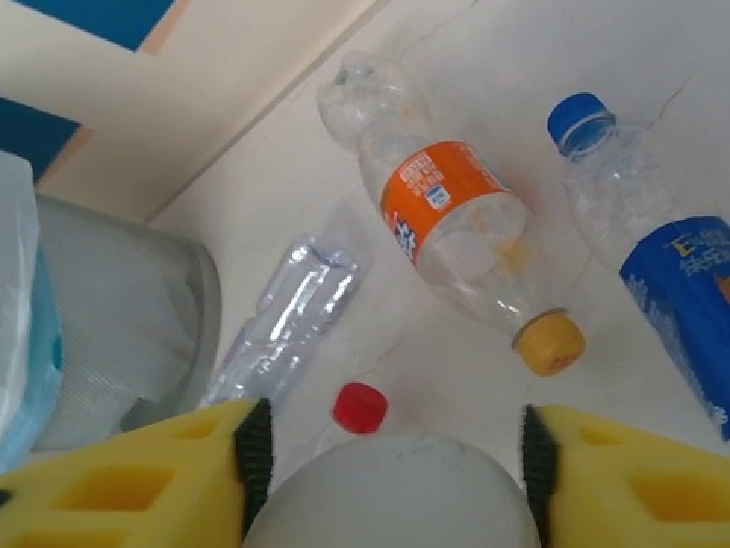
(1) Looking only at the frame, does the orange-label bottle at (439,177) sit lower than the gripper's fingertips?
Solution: no
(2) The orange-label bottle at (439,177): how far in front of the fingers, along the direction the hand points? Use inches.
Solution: 9.0 inches
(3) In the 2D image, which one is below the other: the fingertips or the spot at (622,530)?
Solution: the spot at (622,530)
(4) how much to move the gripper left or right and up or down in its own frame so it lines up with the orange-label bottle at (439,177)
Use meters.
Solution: right 0.023 meters, down 0.052 meters
